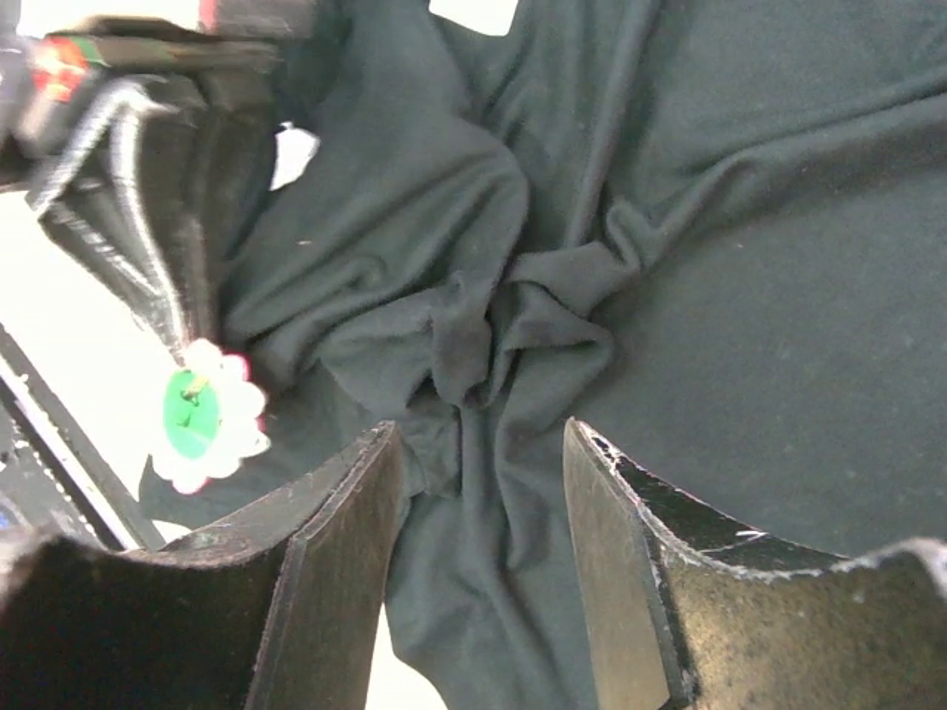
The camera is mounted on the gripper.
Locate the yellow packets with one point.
No yellow packets in view, so I can't say.
Give a pixel on the garment, and its distance along the optical axis in mm.
column 710, row 222, 224 millimeters
